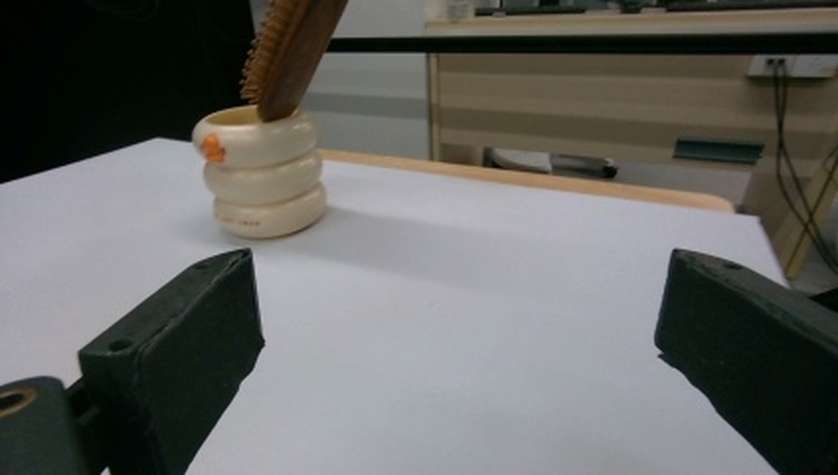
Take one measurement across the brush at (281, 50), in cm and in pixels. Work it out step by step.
True size ≈ 4.7 cm
Edges: (256, 39), (317, 66)
Size in pixels = √((317 − 256)² + (66 − 39)²) = 67 px
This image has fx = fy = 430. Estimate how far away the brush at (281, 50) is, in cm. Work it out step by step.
Distance = focal length × true size ÷ size in pixels = 430 × 4.7 ÷ 67 = 30.2 cm
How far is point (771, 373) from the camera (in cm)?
6.8
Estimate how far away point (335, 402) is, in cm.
21.7
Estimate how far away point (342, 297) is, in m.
0.295
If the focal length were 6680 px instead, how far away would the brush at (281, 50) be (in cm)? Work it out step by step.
Distance = focal length × true size ÷ size in pixels = 6680 × 4.7 ÷ 67 = 468.6 cm
